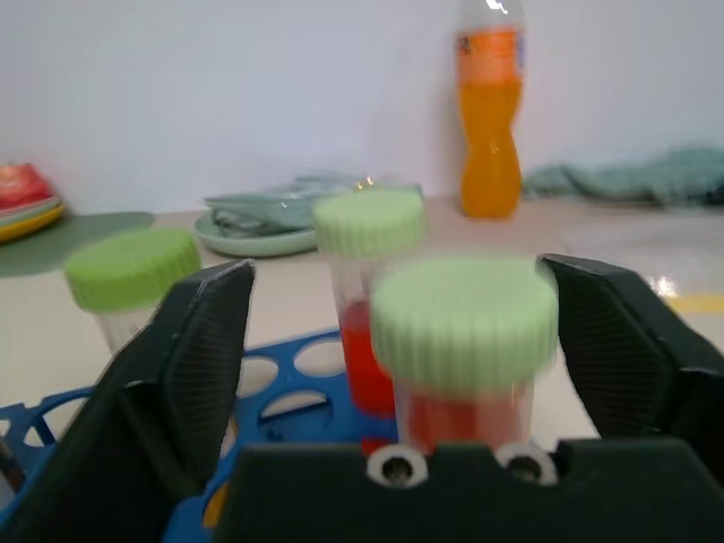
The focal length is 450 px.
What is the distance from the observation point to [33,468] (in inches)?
5.85

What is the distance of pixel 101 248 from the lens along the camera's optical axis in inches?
4.85

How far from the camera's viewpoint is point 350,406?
0.531ft

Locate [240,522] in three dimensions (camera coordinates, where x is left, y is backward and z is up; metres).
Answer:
(0.012, -0.046, -0.026)

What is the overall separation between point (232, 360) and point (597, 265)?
0.072m

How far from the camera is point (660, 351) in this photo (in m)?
0.064

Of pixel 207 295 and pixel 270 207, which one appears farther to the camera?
pixel 270 207

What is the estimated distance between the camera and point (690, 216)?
400mm

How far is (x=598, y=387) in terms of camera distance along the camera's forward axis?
0.255 feet

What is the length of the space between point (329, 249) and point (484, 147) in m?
0.350

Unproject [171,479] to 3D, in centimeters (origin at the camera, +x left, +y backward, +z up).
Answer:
(2.8, -6.6, -3.1)

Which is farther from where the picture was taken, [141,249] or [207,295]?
[141,249]

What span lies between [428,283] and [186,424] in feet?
0.151

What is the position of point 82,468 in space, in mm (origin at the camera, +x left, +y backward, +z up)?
(33, -53, -24)

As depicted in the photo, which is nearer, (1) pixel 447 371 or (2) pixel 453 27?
(1) pixel 447 371

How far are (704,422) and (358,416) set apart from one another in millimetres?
112

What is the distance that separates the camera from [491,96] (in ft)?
1.348

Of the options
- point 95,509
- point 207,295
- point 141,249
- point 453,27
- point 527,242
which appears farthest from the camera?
point 453,27

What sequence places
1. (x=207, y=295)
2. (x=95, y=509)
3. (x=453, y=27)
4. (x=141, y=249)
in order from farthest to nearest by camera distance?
(x=453, y=27)
(x=141, y=249)
(x=207, y=295)
(x=95, y=509)

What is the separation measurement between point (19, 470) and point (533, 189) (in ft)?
1.630

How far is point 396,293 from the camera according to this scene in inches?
3.13

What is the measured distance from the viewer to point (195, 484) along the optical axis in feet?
0.223

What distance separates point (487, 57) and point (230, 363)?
40.3 cm
